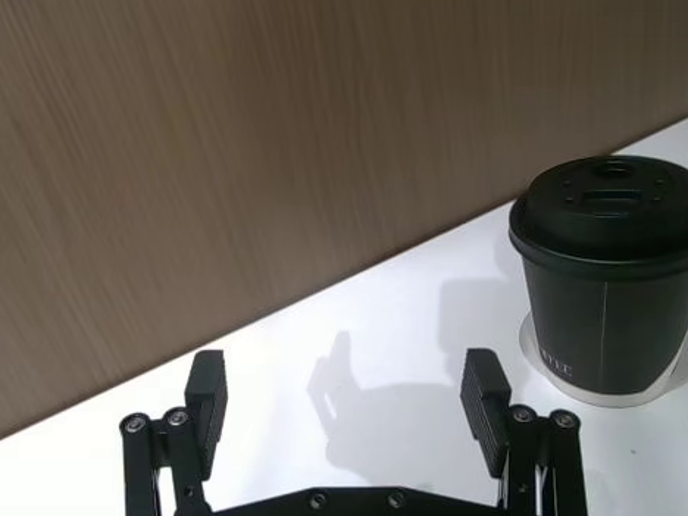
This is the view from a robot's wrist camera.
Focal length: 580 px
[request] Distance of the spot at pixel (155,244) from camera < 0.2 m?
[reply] no
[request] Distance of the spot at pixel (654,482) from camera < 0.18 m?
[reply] no
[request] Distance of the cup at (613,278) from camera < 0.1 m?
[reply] no
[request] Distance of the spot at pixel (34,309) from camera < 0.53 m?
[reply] yes
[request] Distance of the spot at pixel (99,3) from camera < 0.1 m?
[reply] no
